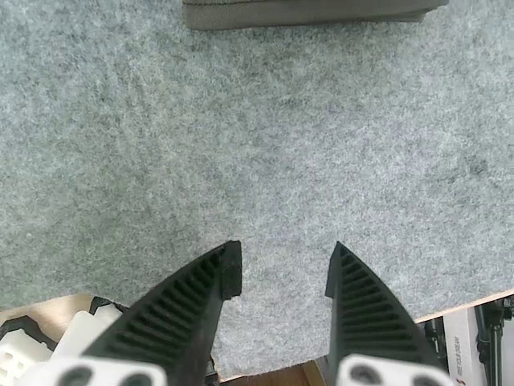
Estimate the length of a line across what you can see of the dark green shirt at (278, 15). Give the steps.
True span ≈ 12.9 cm
Opposite edges: (184, 15), (424, 15)
Span in pixels = 424 - 184 = 240 px
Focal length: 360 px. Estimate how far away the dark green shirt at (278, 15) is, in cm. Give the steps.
Distance from the camera = focal length × true span / span in pixels = 360 × 12.9 / 240 = 19.4 cm
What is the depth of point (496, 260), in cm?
26.4
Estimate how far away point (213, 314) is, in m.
0.109
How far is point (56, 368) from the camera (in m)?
0.071
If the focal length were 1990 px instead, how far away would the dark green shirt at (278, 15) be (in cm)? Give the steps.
Distance from the camera = focal length × true span / span in pixels = 1990 × 12.9 / 240 = 107.0 cm
